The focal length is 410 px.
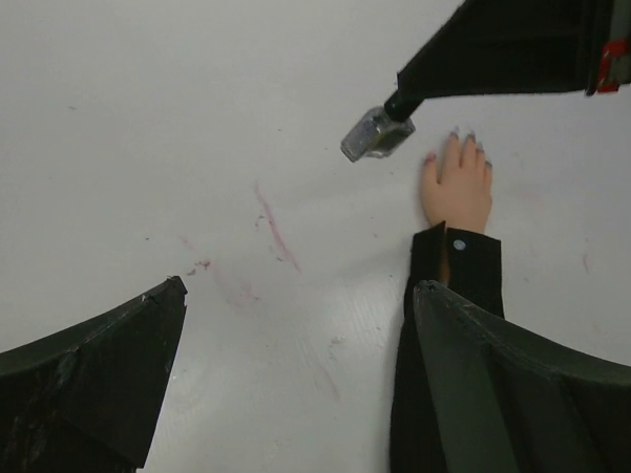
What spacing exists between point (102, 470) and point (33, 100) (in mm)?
478

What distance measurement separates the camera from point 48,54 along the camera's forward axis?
474mm

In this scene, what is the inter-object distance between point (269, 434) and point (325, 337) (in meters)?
0.100

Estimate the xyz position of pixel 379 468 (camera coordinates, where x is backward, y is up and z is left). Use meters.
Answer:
(-0.354, -0.202, -0.056)

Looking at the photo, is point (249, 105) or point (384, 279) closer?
point (384, 279)

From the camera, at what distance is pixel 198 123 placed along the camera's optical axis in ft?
1.563

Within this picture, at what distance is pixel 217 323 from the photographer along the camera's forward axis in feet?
1.248

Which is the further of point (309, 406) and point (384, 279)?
point (384, 279)

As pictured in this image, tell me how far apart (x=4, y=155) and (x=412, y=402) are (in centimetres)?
45.8

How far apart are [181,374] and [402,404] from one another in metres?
0.197

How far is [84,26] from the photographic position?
0.504 m

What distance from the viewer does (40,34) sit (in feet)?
1.588

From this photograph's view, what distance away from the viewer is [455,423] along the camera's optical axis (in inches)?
4.22

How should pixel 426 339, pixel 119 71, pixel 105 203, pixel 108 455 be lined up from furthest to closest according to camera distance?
pixel 119 71, pixel 105 203, pixel 426 339, pixel 108 455

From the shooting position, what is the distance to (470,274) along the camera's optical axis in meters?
0.410

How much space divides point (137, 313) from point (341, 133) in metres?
0.441

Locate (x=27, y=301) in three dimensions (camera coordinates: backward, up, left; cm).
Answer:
(-35.4, -5.6, 25.0)

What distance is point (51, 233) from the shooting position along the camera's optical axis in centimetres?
38.4

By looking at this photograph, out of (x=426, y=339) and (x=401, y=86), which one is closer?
(x=426, y=339)

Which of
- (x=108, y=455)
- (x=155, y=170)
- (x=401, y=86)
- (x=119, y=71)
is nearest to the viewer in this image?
(x=108, y=455)

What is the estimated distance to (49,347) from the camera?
0.275 ft

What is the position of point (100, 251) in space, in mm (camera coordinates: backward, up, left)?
(-387, -14, 203)

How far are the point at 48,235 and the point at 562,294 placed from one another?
554 mm
